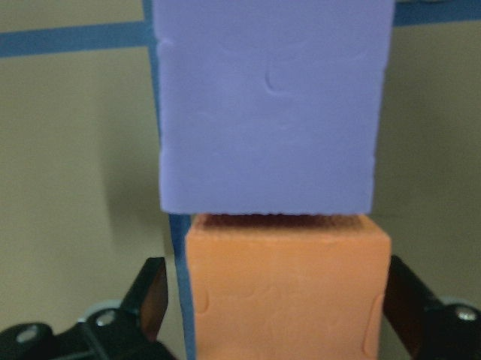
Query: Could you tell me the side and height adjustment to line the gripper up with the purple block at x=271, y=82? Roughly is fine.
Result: 0 cm left, 8 cm up
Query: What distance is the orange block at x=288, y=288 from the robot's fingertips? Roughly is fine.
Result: 6 cm
